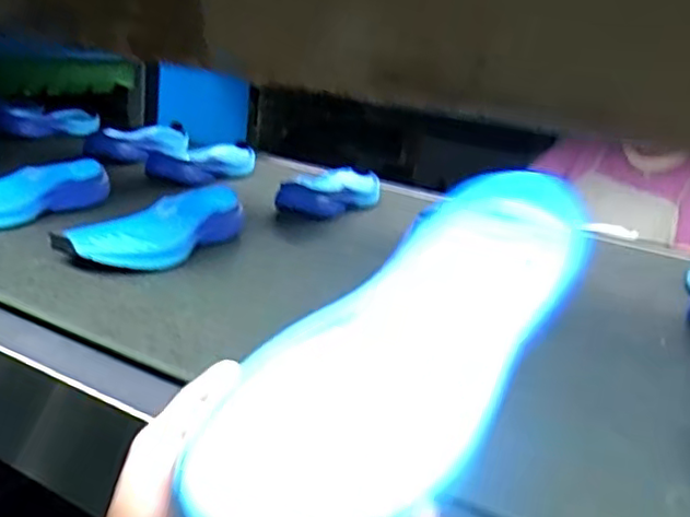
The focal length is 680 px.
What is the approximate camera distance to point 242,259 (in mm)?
737

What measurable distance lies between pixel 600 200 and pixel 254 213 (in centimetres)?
74.7

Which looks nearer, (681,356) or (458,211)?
(458,211)

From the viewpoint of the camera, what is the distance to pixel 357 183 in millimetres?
1024

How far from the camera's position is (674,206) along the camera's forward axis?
1296mm

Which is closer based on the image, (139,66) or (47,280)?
(47,280)

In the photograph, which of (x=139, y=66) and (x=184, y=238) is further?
(x=139, y=66)

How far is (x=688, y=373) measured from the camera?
1.929 feet

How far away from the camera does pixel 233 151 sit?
1.11 metres

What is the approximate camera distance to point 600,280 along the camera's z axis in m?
0.76

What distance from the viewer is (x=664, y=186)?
1.33 meters

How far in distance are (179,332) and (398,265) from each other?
0.841 feet

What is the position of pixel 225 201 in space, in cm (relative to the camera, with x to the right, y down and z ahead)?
(-13.7, -6.5, 77.5)

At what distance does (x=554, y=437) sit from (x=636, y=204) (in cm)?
97.4

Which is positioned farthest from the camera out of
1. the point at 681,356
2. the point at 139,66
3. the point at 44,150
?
the point at 139,66

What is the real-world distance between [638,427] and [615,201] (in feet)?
3.02

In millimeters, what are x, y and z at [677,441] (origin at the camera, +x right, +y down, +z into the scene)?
(229, 126, 476)

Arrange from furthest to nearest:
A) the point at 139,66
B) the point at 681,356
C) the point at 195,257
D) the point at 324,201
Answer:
1. the point at 139,66
2. the point at 324,201
3. the point at 195,257
4. the point at 681,356

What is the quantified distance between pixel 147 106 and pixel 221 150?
1.054 ft

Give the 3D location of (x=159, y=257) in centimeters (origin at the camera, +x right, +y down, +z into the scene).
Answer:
(-17.9, -0.1, 65.1)

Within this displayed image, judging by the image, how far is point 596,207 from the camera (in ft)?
4.32

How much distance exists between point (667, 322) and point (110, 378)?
544 mm

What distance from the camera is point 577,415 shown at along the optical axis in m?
0.47
